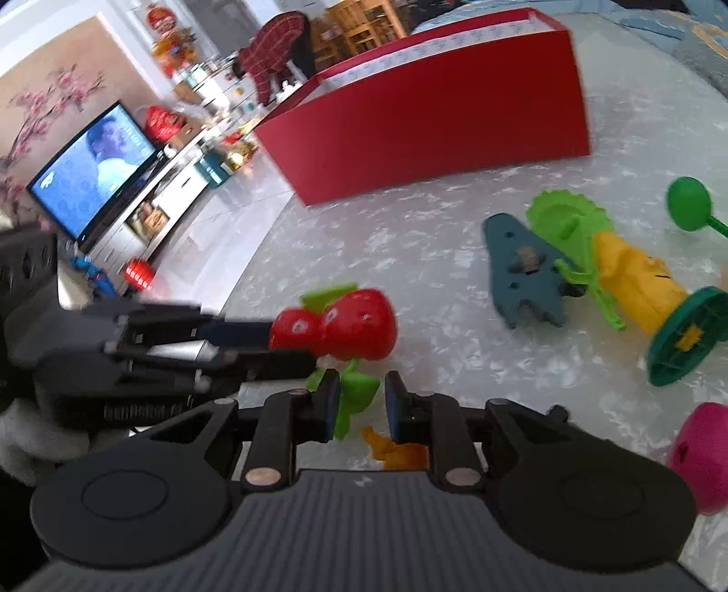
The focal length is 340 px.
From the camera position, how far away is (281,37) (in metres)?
2.053

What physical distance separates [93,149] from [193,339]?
99.50 inches

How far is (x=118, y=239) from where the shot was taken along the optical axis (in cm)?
182.4

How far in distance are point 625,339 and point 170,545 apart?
193mm

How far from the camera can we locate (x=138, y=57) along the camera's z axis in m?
1.905

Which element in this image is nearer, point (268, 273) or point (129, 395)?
point (129, 395)

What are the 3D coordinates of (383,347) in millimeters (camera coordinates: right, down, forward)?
(8, 24, 162)

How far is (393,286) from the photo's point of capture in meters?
0.238

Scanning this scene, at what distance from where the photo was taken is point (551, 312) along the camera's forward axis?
0.148m

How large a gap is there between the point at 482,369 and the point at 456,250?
3.70 inches

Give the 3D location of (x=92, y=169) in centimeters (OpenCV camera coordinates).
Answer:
(-188.2, -88.0, 164.8)

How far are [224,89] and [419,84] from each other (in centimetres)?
299.8

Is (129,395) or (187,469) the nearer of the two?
(187,469)

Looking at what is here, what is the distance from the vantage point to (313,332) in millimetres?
173

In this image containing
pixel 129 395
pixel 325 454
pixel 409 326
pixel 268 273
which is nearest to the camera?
pixel 129 395

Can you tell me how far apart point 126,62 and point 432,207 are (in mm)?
3300

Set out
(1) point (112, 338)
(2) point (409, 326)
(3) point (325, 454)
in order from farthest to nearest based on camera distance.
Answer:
(2) point (409, 326), (3) point (325, 454), (1) point (112, 338)

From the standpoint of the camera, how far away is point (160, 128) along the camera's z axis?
207.7 centimetres

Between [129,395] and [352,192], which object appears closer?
[129,395]

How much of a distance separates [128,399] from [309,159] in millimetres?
275

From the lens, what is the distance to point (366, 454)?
16.9cm

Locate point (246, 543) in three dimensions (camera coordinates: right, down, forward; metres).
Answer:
(-0.018, 0.037, 0.038)

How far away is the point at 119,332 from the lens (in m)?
0.152
